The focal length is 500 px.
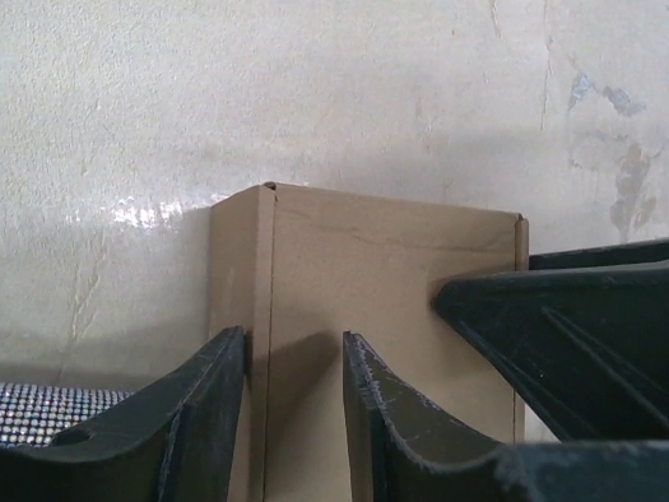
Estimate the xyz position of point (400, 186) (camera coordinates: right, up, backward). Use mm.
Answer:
(32, 31, -241)

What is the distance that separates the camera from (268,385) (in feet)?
0.470

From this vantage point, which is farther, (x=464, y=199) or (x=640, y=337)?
(x=464, y=199)

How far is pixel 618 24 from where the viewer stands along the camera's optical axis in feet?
1.037

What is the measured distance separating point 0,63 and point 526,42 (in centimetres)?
25.3

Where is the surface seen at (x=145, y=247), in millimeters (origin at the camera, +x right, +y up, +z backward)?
(-72, 1, -187)

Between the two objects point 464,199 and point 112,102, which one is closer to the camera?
point 112,102

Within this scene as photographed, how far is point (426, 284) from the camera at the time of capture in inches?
6.73

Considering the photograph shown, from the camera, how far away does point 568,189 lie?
11.64 inches

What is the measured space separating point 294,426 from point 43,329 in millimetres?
97

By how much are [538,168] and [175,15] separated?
0.204 m

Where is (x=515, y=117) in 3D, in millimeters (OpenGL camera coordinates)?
(99, 73, -275)

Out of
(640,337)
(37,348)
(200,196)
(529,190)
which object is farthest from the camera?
(529,190)

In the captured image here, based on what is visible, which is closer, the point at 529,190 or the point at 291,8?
the point at 291,8

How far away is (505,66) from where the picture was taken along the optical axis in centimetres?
27.2

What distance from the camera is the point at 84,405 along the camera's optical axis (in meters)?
0.165

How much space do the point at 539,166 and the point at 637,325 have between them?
0.170m

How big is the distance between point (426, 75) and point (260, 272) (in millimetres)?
154

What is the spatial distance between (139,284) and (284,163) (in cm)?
7.8

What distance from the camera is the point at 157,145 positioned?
0.620 feet

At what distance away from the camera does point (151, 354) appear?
0.616 ft

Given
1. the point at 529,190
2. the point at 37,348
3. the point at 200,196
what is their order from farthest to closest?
the point at 529,190 → the point at 200,196 → the point at 37,348

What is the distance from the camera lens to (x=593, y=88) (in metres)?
0.305
